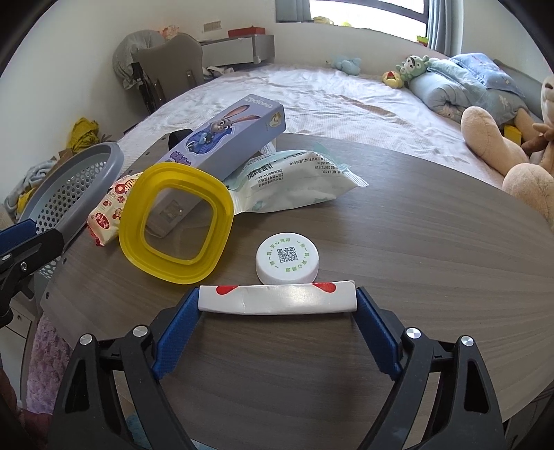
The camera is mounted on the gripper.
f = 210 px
true distance the spot at (369, 199) to the spot at (179, 101):
93.9 centimeters
true distance the spot at (420, 217) to the spot at (352, 88):
93.1 centimeters
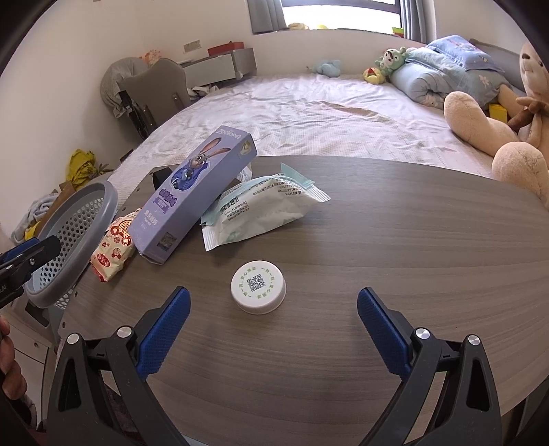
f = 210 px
true distance the spot at (324, 249) to the spot at (389, 289):
6.3 centimeters
true distance the spot at (411, 190) to the spot at (115, 227):
32.6 centimeters
